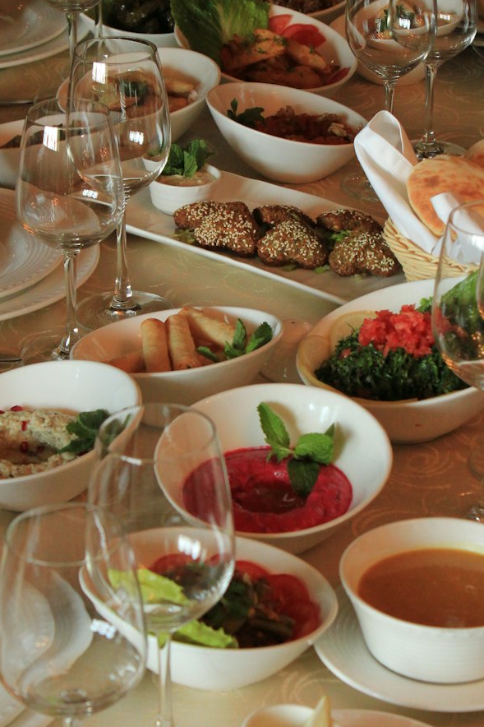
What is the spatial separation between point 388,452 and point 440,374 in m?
0.16

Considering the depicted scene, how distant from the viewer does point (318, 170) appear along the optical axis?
190 centimetres

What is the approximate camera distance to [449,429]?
137cm

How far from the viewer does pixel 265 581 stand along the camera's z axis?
1035 mm

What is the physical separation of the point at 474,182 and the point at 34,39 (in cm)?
107

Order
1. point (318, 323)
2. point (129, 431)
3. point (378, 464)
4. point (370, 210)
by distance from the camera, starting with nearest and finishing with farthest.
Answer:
point (129, 431) < point (378, 464) < point (318, 323) < point (370, 210)

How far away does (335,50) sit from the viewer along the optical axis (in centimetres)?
224

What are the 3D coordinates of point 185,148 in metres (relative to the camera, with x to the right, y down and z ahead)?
(-0.08, -0.32, 1.95)

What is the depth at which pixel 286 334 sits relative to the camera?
1537 millimetres

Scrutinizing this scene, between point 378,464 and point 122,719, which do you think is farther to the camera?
point 378,464

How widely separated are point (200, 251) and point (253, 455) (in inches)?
19.2

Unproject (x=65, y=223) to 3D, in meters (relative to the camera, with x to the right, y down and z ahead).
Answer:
(-0.20, -0.16, 1.45)

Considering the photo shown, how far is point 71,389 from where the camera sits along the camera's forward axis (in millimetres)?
1366

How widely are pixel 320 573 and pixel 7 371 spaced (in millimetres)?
446

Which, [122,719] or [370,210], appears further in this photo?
[370,210]

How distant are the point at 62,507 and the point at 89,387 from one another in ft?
1.74

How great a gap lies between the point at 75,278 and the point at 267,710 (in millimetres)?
785

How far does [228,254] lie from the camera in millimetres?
1699

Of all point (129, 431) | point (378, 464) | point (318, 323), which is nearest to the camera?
point (129, 431)

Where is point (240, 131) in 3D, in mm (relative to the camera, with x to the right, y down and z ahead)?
(-2, -332, 1874)

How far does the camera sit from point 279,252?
64.8 inches

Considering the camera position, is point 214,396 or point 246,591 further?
point 214,396

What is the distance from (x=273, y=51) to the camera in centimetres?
217
